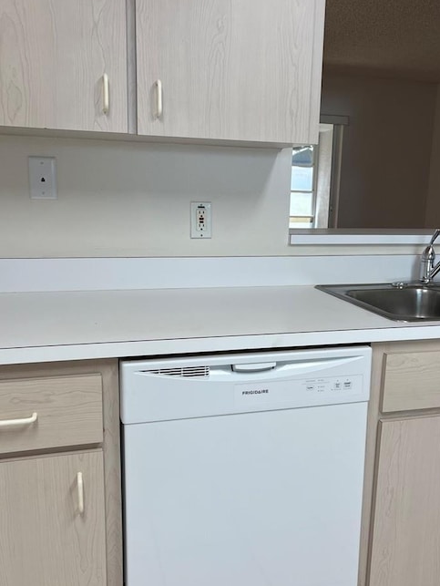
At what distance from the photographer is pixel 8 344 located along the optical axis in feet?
3.85

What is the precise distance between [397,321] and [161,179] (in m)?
0.83

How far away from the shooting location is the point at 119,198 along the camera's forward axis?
1.77m

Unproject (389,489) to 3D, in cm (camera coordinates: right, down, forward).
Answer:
(44, 51, 146)

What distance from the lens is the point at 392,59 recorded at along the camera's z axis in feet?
17.2

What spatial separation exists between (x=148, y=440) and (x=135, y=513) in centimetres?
17

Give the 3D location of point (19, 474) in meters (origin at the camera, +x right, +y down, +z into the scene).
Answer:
(-0.42, 0.38, 1.22)

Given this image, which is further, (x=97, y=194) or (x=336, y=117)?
(x=336, y=117)

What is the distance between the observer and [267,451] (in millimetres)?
1331

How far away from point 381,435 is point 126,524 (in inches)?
25.7

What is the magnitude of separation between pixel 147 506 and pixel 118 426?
0.62 feet

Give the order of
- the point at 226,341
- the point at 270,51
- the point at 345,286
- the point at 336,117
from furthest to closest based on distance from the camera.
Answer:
the point at 336,117
the point at 345,286
the point at 270,51
the point at 226,341

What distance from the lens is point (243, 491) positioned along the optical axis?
1.33 metres

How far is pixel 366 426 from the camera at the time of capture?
1408mm

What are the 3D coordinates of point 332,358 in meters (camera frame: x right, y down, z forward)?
(0.27, 0.16, 1.34)

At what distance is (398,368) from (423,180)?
5.59 meters

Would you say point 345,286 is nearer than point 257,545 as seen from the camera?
No

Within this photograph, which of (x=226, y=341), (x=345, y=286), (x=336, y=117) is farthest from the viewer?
(x=336, y=117)

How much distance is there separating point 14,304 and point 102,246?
345mm

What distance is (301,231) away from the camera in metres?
1.98

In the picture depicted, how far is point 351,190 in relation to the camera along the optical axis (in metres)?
6.22

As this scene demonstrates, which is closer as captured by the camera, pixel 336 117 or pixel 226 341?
pixel 226 341

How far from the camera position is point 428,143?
6.41 meters
